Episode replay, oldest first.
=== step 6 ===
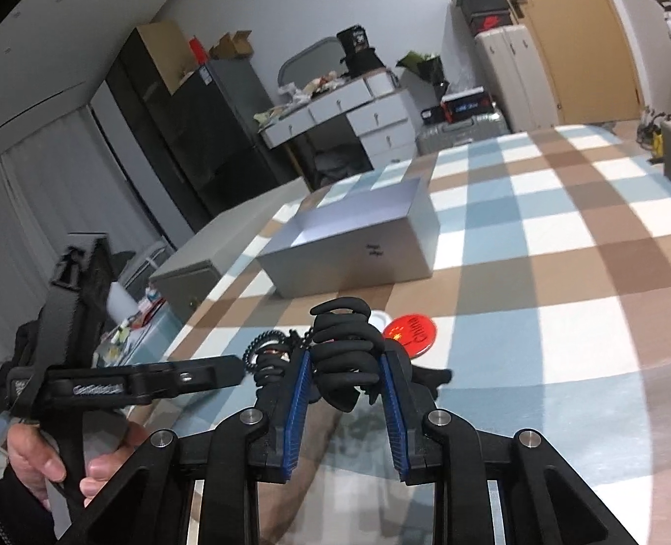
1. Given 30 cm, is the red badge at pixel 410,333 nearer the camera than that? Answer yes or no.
yes
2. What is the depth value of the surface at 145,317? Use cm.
93.9 cm
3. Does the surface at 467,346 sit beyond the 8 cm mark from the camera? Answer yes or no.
yes
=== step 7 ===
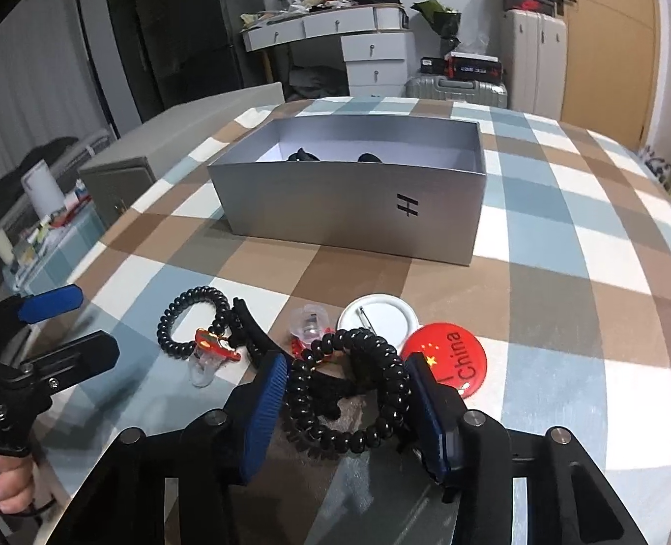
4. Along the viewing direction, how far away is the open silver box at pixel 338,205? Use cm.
18.1 cm
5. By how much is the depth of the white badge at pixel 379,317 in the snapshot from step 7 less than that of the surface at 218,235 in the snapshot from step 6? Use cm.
51.9 cm
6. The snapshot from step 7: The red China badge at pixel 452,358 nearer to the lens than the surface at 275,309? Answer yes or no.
yes
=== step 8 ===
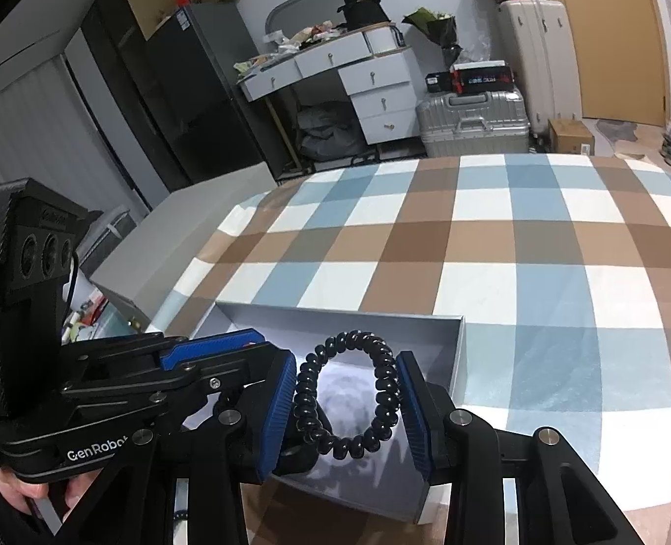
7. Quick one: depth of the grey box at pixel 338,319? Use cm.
17.3 cm
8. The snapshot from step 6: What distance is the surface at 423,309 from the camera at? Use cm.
23.7 cm
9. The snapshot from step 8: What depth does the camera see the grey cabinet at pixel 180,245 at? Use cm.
41.8 cm
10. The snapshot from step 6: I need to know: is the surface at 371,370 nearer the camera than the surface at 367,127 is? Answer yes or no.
yes
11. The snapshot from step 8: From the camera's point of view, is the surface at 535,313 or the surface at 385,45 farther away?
the surface at 385,45
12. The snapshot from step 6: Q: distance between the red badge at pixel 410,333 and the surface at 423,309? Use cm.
3.3 cm
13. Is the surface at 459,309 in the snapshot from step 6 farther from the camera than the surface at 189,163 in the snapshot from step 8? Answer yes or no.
no
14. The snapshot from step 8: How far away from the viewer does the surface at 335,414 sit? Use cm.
18.2 cm
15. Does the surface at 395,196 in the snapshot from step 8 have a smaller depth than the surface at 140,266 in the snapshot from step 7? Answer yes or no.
no
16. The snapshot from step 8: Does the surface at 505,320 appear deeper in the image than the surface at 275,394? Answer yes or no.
yes
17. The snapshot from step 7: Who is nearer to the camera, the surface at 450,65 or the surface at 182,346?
the surface at 182,346
